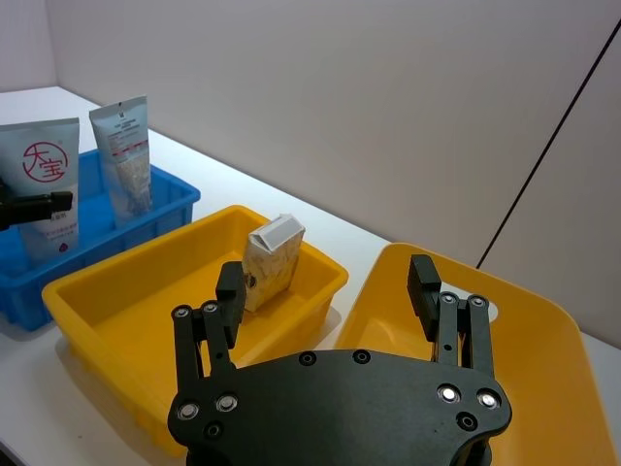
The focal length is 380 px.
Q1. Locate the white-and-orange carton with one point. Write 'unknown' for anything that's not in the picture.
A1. column 270, row 252

